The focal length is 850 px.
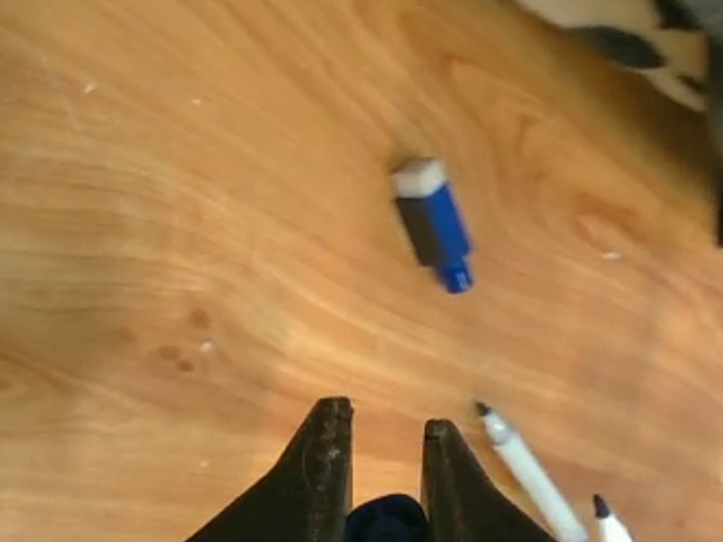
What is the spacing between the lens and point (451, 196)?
9.49 inches

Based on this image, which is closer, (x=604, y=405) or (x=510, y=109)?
(x=510, y=109)

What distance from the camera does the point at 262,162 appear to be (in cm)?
21.2

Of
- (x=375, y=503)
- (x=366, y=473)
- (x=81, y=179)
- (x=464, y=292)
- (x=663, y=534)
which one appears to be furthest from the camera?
(x=663, y=534)

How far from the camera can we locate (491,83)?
0.268 metres

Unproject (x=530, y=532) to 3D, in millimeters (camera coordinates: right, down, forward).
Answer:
(18, 28, 90)

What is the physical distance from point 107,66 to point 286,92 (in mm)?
47

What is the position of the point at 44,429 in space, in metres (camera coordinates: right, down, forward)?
(-0.066, 0.033, 0.178)

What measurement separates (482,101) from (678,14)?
63mm

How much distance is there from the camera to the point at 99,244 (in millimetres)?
185

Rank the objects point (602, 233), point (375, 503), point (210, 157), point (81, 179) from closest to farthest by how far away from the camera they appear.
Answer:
point (375, 503) < point (81, 179) < point (210, 157) < point (602, 233)

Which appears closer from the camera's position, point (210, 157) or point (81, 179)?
point (81, 179)

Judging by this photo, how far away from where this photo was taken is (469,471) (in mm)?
111

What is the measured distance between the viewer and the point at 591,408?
0.319m

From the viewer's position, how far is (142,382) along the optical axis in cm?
19.3

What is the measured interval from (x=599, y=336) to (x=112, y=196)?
7.89 inches

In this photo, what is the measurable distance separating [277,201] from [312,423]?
0.301 ft

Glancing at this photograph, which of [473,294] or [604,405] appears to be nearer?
[473,294]

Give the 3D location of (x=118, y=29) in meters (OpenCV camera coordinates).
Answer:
(-0.051, -0.051, 0.185)

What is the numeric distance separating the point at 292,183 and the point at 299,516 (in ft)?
0.442

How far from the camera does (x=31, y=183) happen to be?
0.174m

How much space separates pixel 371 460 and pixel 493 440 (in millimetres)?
50

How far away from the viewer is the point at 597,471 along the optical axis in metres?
0.326
